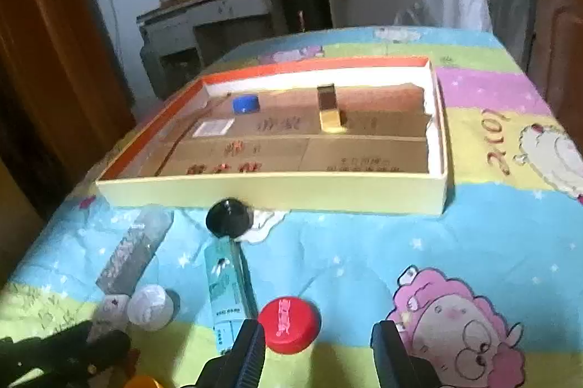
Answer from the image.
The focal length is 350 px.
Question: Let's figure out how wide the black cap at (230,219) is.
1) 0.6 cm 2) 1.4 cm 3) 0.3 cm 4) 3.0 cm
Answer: 4)

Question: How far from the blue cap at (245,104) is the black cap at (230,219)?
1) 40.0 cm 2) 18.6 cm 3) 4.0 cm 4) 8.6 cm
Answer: 2)

